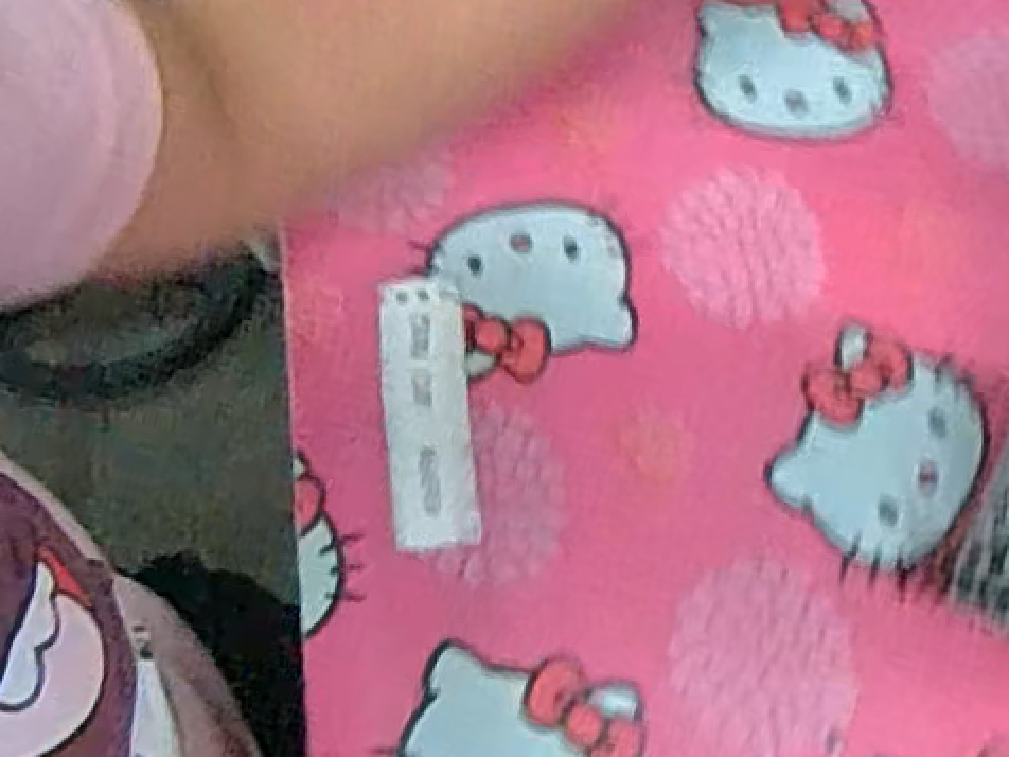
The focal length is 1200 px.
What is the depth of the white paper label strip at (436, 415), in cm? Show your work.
Edge pixels: (415, 277), (438, 551)
True size ~ 10.3 cm
Apparent size = sqrt((438 - 415)**2 + (551 - 277)**2) = 275 px
Distance from the camera = focal length * true size / apparent size = 1200 * 10.3 / 275 = 44.9 cm
